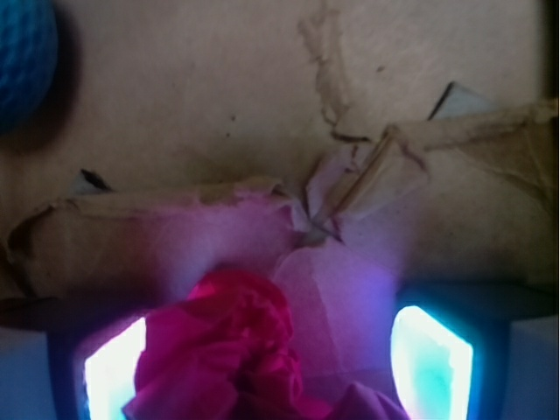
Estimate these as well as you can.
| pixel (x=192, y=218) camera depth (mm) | 64 |
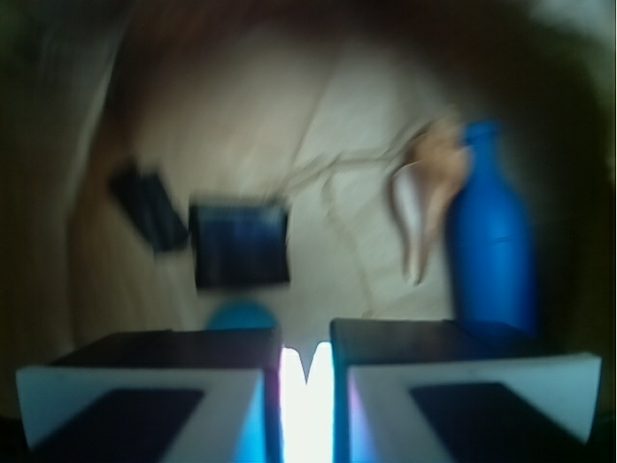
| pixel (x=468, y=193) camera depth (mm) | 149 |
